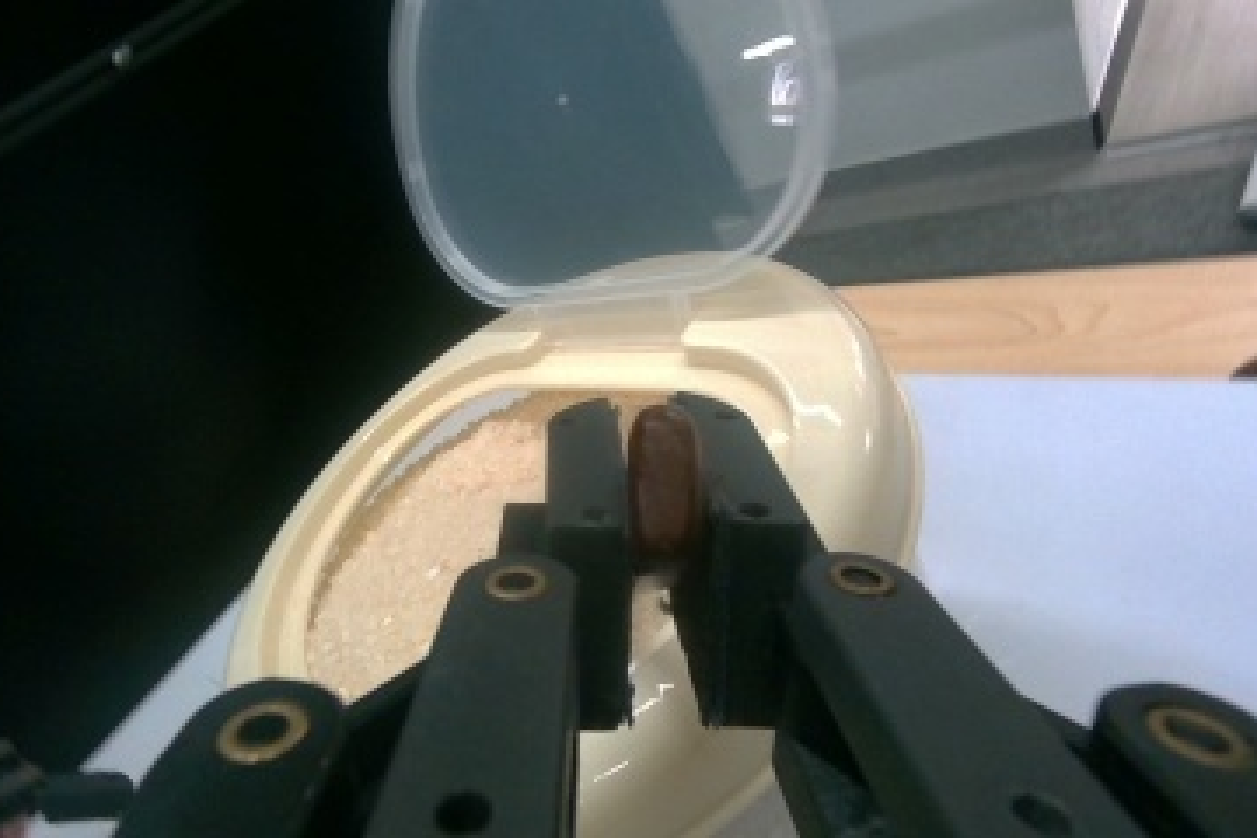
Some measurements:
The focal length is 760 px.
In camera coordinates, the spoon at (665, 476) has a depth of 9 centimeters.
